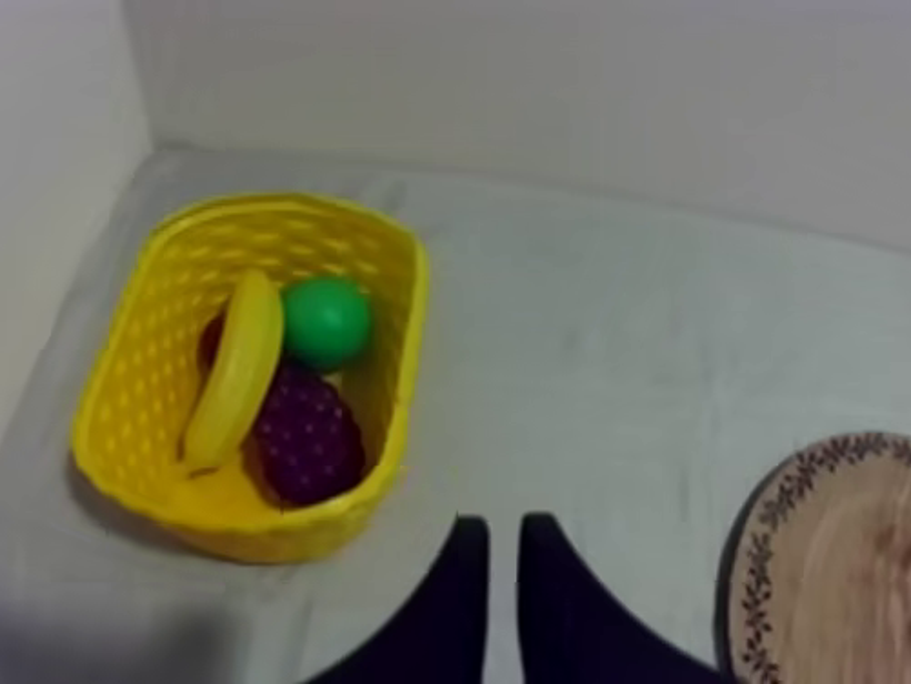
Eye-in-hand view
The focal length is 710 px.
**Question:** How wide is the round green fruit from the gripper's point of view? A rough figure will do.
**Answer:** 2 inches

**Question:** How long would a straight line from the round green fruit located at (326, 322) to the banana located at (235, 372) be? A rough figure will do.
**Answer:** 3 inches

**Question:** Please report the distance between the lens and the banana. A rough figure will do.
**Answer:** 16 inches

